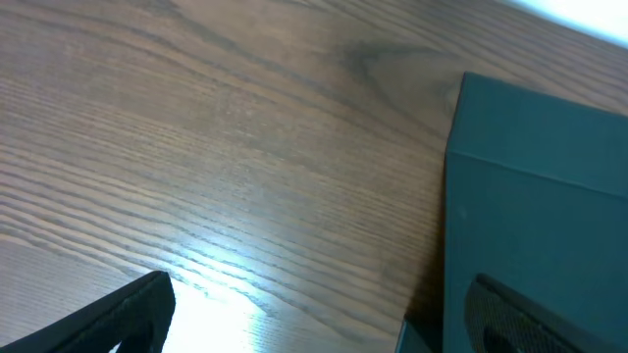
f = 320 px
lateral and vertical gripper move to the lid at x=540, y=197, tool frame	right by 21 cm / down by 8 cm
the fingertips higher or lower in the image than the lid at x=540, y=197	lower
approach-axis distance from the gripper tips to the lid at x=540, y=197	19 cm
